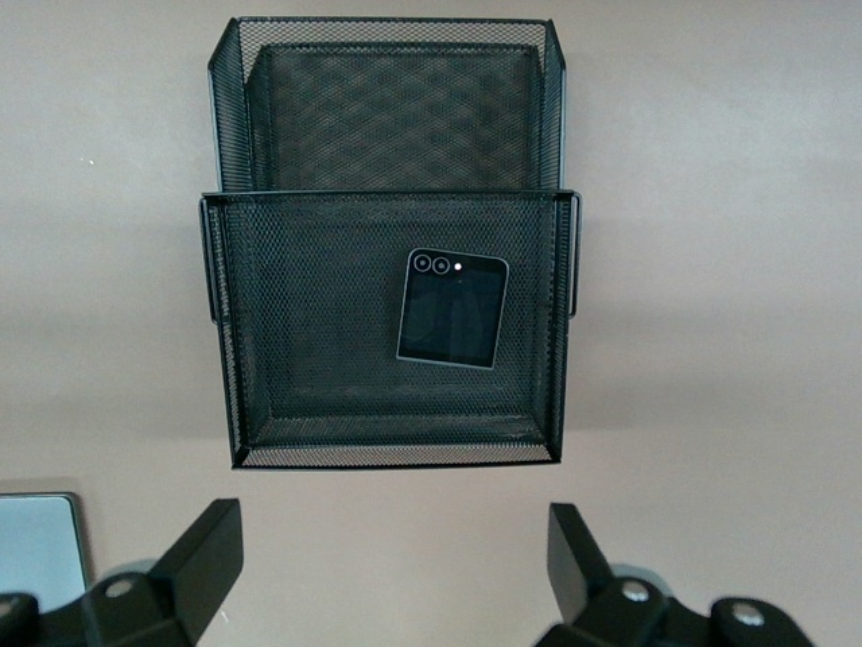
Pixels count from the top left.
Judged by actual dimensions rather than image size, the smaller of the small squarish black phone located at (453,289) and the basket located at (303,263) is the small squarish black phone.
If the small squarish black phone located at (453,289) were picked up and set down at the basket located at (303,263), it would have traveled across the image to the left.
